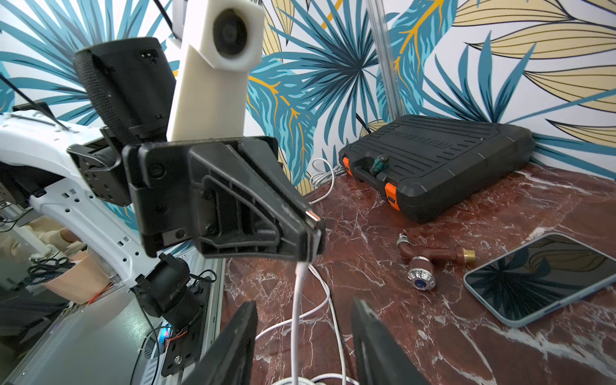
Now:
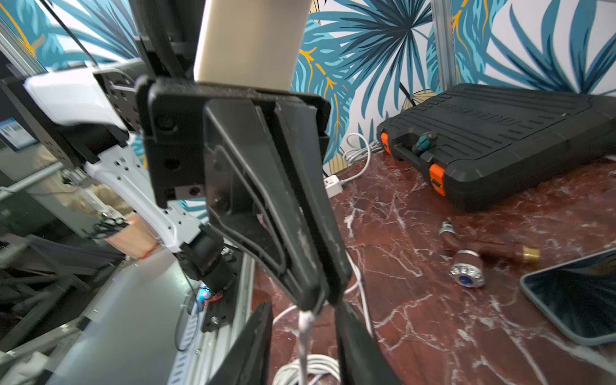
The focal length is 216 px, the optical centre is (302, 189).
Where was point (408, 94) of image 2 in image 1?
[364, 124]
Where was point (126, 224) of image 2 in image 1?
[71, 264]
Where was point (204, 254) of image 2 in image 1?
[165, 287]
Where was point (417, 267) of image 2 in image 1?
[380, 277]
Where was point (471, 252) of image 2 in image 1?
[423, 257]
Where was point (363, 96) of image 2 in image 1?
[324, 125]
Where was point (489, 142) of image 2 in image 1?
[430, 162]
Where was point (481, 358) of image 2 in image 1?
[438, 354]
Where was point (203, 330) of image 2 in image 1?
[164, 374]
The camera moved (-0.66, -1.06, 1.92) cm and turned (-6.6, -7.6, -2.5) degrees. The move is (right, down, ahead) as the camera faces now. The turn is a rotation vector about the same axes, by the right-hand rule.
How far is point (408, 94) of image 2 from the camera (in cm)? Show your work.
Match in image 1: (364, 124)
Lens distortion: small, but non-square pixels can throw off triangulation
Estimated depth ≈ 68.8 cm
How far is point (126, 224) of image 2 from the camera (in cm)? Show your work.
Match in image 1: (71, 264)
Lens distortion: small
Corrected for the turn = (71, 264) rotated by (6.6, 7.6, 2.5) degrees = (128, 222)
Parallax in x = 128 - 126 = 2 px, too small to triangulate
Estimated depth ≈ 82.9 cm
